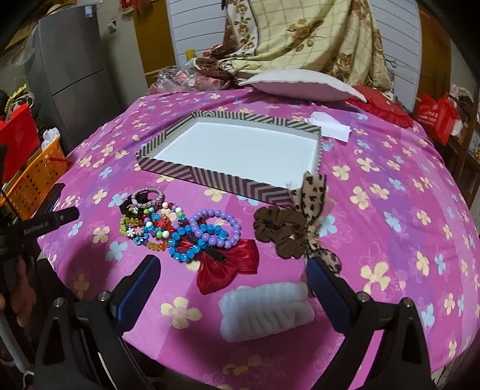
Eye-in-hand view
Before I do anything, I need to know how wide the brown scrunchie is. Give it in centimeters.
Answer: about 6 centimetres
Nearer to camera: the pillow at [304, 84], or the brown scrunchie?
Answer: the brown scrunchie
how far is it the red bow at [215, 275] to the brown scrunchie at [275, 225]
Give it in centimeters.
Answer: about 9 centimetres
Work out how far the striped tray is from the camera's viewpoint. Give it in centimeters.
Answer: about 25 centimetres
